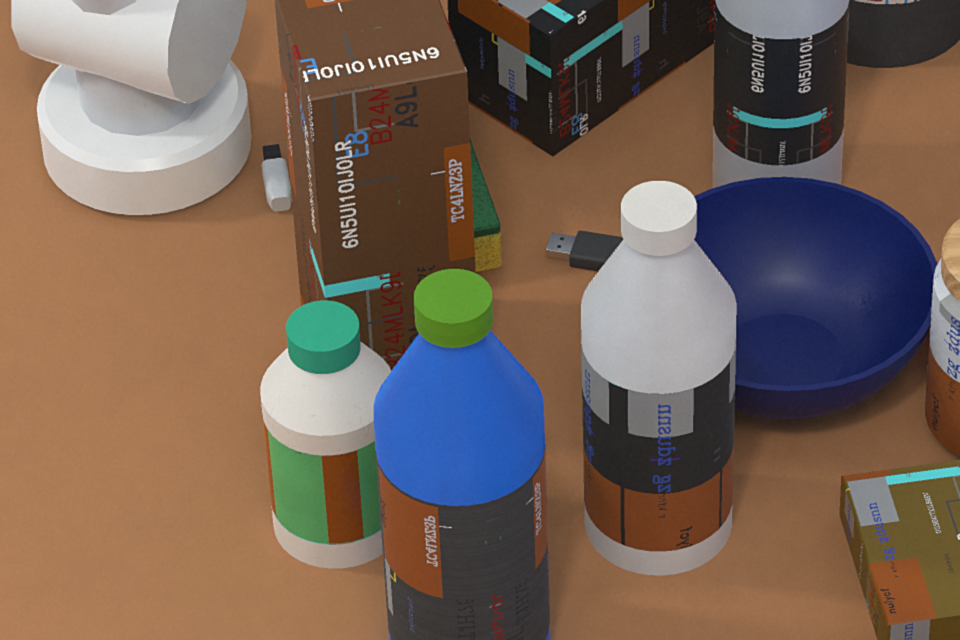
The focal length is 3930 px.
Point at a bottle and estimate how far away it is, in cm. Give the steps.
Location: (462, 476)
Edges: (376, 457), (545, 453)
Size in pixels = sqrt((545 - 376)^2 + (457 - 453)^2) = 169 px
Actual size: about 6.6 cm
Depth = focal length * actual size / size in pixels = 3930 * 6.6 / 169 = 153.5 cm
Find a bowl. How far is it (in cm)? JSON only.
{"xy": [816, 291], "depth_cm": 177.0}
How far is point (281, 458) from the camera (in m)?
1.63
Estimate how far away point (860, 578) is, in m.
1.65
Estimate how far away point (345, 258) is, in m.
1.66
